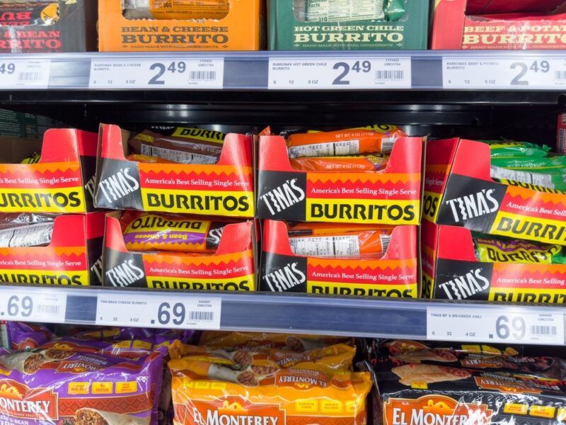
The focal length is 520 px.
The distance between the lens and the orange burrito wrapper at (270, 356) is 657 mm.
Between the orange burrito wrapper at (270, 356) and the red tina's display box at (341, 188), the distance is 246 mm.
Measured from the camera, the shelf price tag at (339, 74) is 517 mm away.
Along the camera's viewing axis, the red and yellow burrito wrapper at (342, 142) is 605 mm out.
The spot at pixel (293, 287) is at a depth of 564 mm.
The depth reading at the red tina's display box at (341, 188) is 548 mm.
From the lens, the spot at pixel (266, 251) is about 565 mm away.
